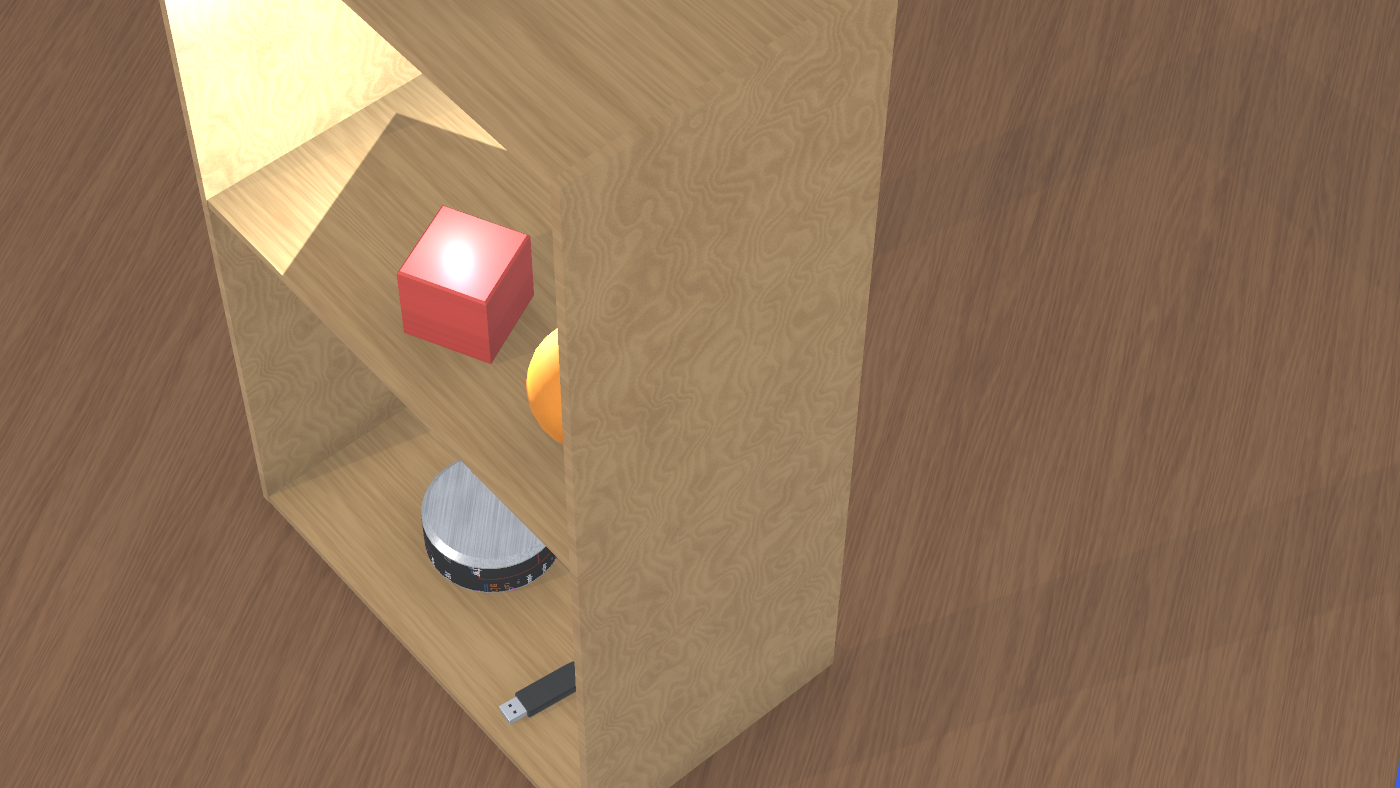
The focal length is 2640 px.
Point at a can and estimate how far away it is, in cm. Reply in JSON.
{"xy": [478, 535], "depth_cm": 157.5}
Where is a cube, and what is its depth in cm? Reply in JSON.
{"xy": [466, 284], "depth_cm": 131.4}
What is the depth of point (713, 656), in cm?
144.5
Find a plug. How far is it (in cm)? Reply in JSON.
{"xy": [541, 694], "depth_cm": 154.1}
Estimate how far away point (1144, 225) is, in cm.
178.3
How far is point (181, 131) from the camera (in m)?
1.82
